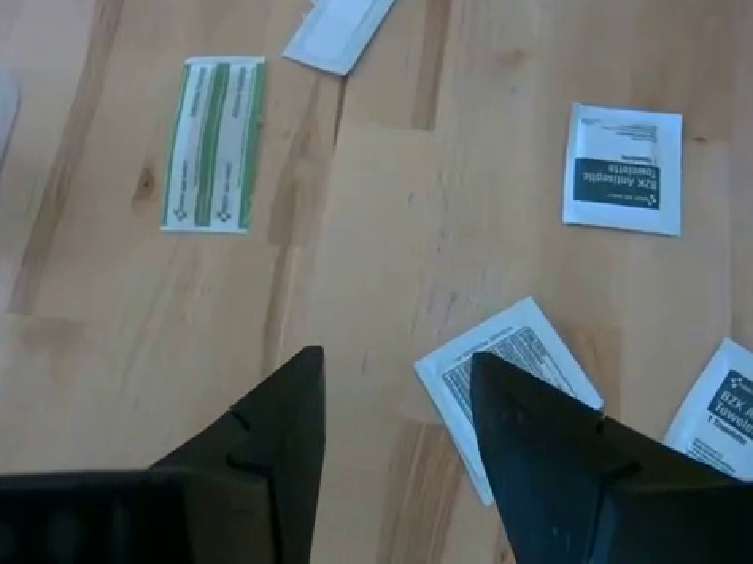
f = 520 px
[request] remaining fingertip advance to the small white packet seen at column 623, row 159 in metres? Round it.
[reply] 0.13
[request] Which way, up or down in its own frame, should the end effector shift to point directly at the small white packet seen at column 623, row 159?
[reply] up
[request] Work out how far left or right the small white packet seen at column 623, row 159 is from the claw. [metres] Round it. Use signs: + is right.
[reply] 0.11
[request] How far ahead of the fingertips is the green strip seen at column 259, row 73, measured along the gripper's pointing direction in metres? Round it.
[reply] 0.17
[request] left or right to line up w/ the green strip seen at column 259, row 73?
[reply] left
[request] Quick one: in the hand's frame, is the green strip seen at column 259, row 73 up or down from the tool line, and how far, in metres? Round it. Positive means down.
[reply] -0.07
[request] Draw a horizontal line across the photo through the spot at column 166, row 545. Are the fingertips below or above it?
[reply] above
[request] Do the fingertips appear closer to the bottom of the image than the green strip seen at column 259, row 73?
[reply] yes
